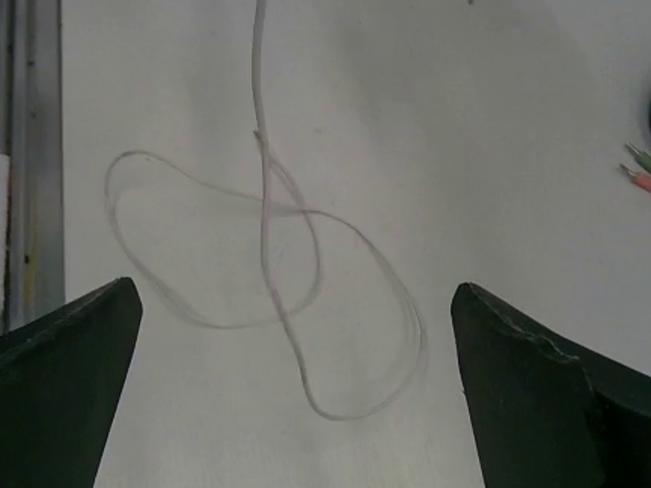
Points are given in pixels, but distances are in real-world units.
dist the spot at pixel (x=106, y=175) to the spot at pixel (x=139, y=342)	14 centimeters
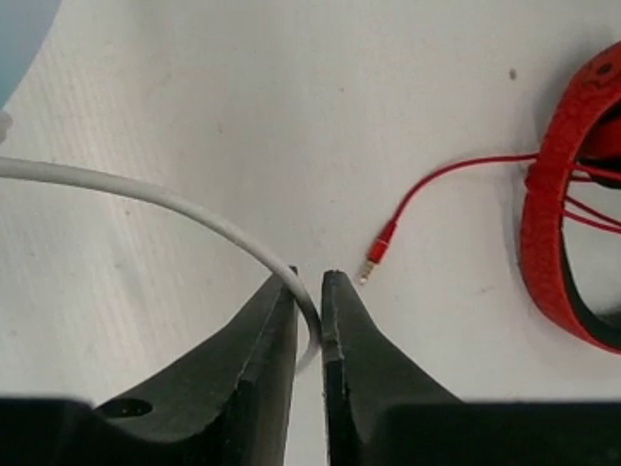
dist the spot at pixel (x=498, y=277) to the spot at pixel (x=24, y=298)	26 centimeters
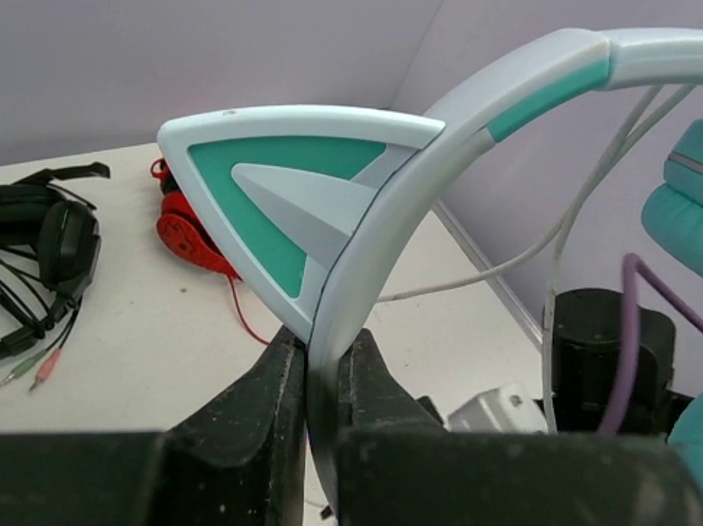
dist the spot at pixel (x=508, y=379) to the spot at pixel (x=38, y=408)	52 centimeters
